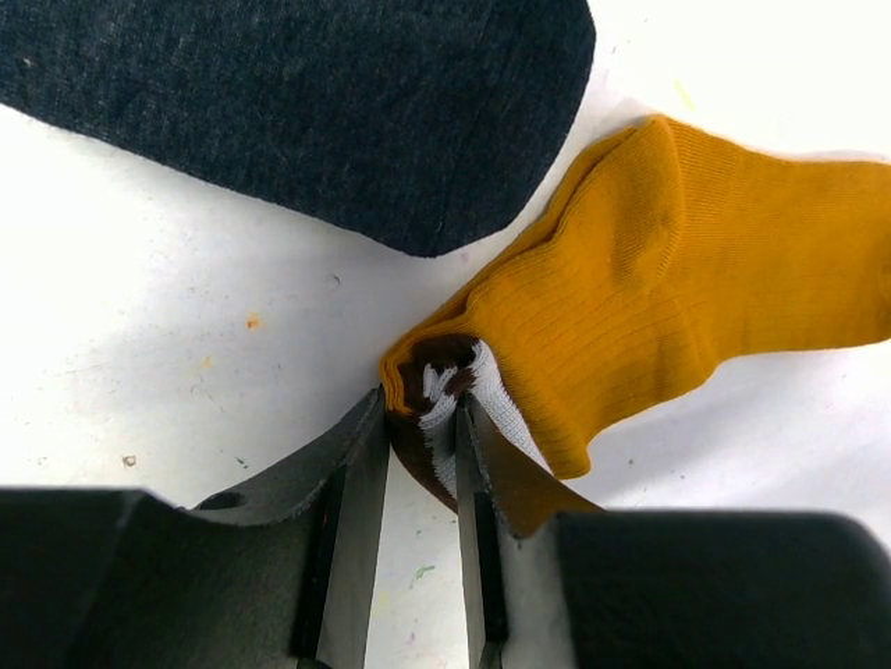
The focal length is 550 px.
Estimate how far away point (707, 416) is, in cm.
23.3
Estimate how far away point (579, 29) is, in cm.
12.4
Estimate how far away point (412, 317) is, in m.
0.150
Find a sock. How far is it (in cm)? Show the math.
Pixel: (404, 121)
Endpoints: (66, 128), (568, 128)
Size in the image = 568 − 66 = 502 px
Physical size ≈ 10.4 cm
Depth = focal length × physical size / size in the image = 550 × 10.4 / 502 = 11.4 cm
